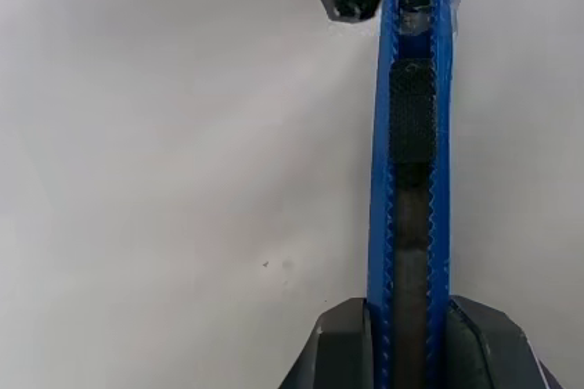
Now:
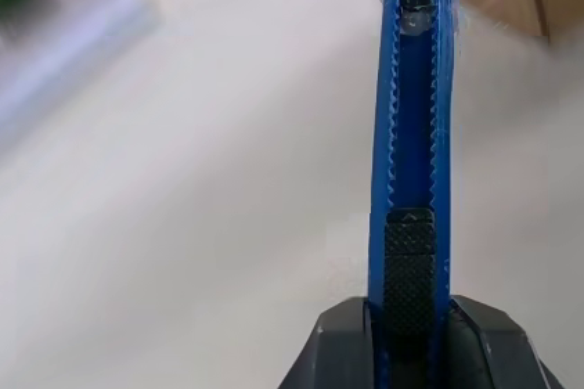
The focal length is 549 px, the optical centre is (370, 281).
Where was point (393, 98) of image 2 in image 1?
moved
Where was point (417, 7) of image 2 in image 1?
moved
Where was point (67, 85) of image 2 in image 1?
out of view
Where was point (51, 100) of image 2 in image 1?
out of view
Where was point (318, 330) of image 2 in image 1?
on the gripper
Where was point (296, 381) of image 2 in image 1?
on the gripper
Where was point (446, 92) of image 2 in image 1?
on the gripper
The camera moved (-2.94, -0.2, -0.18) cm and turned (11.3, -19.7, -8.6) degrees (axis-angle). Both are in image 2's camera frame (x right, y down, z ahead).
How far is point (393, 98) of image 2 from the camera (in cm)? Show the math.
Same point in image 1: it moved, so can't triangulate
Depth ≈ 10.1 cm
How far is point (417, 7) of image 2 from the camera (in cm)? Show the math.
Same point in image 1: it moved, so can't triangulate
Depth ≈ 10.6 cm
